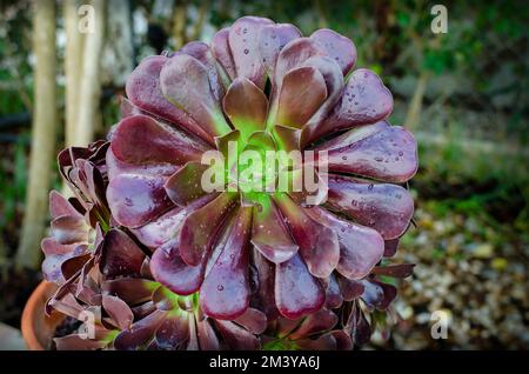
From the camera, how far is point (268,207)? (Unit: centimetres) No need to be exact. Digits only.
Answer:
56
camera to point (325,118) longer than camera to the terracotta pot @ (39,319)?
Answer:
no
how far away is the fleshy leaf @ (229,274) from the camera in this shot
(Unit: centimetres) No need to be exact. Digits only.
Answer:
54
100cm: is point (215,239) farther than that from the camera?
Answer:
no
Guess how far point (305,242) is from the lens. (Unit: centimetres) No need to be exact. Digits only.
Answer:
55
